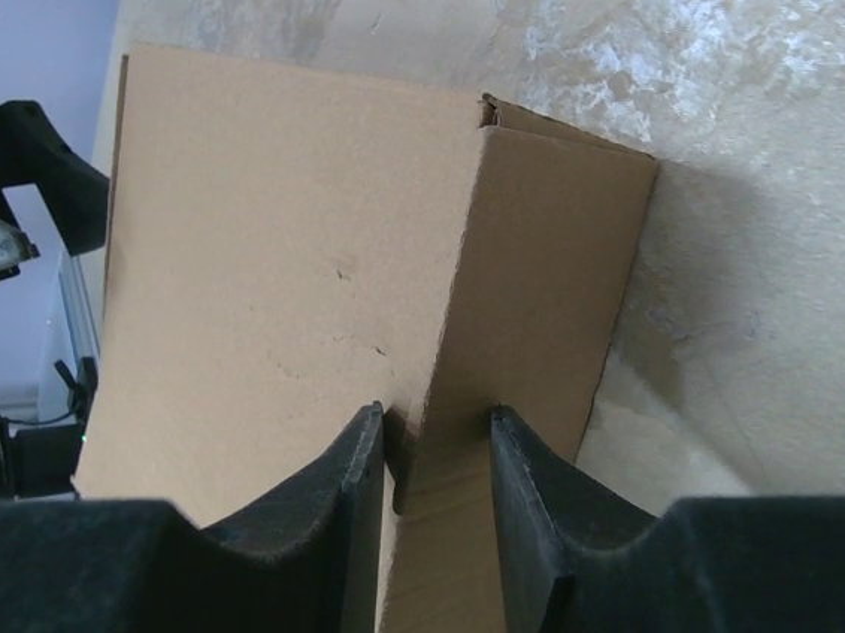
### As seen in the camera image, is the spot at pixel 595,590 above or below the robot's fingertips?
In the camera image, the spot at pixel 595,590 is below the robot's fingertips.

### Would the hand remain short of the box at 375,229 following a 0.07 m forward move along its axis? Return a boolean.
False

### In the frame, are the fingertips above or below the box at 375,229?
In the frame, the fingertips are below the box at 375,229.

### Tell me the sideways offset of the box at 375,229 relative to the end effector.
Probably 1.5 cm to the left.

